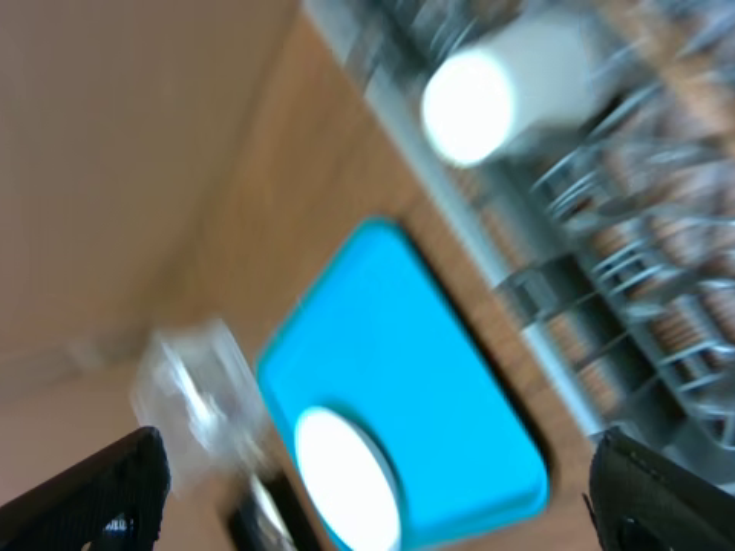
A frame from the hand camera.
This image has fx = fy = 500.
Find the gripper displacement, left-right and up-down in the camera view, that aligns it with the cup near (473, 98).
Right by 2 inches, up by 2 inches

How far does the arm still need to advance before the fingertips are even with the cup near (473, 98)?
8 inches

